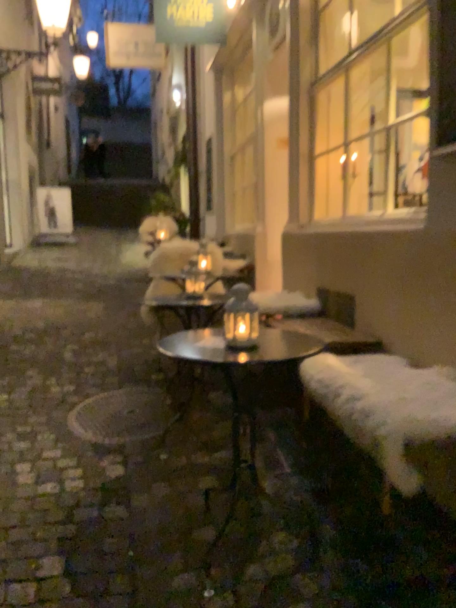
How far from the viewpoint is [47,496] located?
6.84 feet

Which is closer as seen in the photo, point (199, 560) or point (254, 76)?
point (199, 560)

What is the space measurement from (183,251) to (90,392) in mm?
1137

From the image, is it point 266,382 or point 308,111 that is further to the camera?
point 308,111

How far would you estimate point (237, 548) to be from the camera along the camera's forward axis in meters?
1.79

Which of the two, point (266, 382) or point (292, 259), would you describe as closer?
point (266, 382)

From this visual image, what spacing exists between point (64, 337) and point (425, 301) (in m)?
2.91

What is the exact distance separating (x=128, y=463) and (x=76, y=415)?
608 mm

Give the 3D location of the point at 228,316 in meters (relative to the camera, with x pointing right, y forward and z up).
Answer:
(0.00, 1.64, -0.06)

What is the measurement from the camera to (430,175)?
198cm

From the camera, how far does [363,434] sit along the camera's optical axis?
1.77 metres

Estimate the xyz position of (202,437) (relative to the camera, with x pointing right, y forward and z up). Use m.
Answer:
(-0.13, 2.58, -0.71)

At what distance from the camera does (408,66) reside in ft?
7.97

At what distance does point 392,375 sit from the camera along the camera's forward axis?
73.3 inches

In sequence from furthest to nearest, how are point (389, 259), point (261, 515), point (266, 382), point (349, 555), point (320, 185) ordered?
point (320, 185) > point (266, 382) > point (389, 259) > point (261, 515) > point (349, 555)

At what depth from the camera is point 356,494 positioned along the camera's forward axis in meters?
2.05

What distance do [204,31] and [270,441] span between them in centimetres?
316

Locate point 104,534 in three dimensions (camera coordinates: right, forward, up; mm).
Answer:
(-452, 1875, -875)

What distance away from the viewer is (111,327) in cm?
431

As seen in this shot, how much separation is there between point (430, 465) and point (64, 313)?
136 inches

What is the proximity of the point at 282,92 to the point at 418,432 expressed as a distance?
359 centimetres

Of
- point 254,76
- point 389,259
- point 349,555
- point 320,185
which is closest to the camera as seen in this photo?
point 349,555

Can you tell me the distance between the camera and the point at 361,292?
2619 mm
